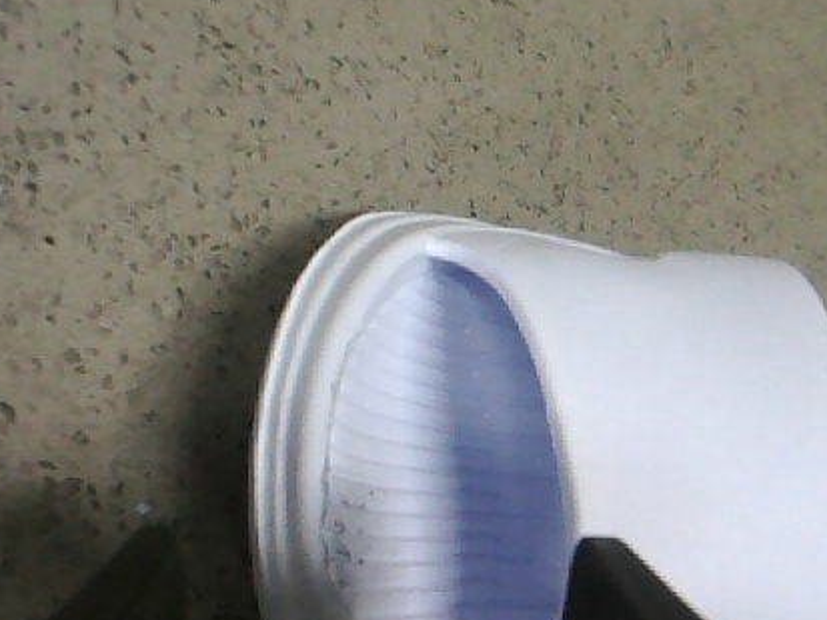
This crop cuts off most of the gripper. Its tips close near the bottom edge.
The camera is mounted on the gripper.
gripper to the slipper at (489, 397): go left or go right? right
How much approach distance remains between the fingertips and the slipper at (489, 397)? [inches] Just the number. 2.6
